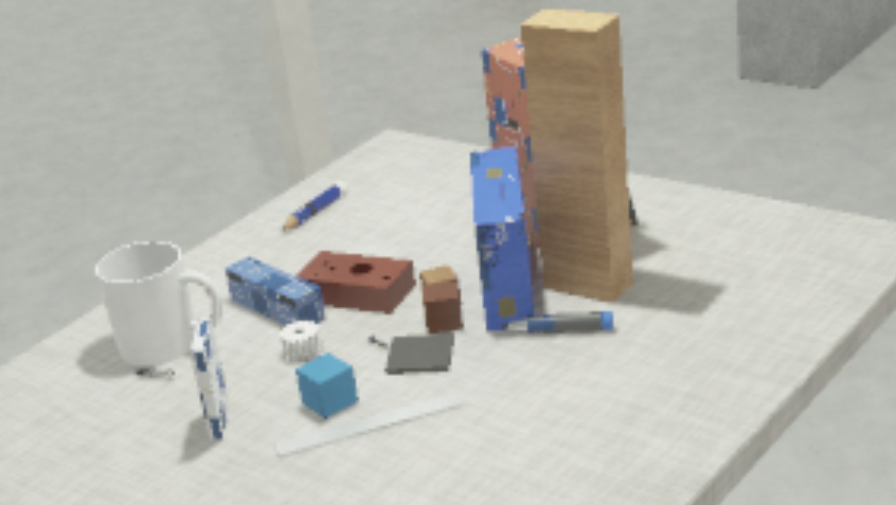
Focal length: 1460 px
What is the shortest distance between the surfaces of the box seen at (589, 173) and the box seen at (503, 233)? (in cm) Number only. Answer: 1.1
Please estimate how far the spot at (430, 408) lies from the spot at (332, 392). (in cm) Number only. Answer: 7.9
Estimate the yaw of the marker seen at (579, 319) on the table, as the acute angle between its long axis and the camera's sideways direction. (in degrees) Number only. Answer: 6
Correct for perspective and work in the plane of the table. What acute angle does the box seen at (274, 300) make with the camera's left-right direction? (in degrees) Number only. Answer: 45
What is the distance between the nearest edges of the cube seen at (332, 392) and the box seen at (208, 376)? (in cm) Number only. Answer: 6.0
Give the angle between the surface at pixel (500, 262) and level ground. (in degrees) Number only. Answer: 90
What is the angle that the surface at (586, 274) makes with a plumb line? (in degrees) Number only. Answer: 0
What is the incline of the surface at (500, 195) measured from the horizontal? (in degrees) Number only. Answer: 0
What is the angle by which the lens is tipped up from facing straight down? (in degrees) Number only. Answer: 63
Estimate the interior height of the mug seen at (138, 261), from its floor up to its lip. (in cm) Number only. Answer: 8.1
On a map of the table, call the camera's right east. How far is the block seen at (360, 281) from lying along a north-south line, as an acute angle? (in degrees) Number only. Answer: 63
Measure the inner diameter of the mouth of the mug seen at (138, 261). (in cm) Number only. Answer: 7.2
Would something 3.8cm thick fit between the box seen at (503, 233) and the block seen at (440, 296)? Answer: No.
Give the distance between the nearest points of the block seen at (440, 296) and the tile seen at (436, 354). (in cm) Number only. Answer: 0.9
